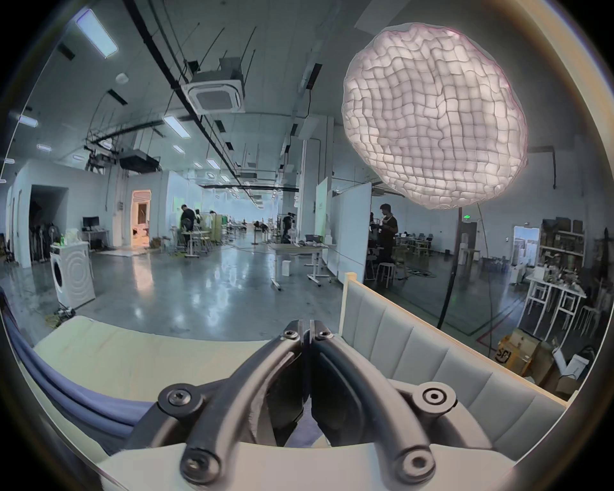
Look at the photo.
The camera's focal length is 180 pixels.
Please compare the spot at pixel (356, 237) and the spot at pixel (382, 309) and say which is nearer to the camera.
The spot at pixel (382, 309)
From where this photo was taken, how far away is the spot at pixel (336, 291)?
304.9 cm
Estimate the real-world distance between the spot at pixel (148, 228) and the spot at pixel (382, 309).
788.8 cm
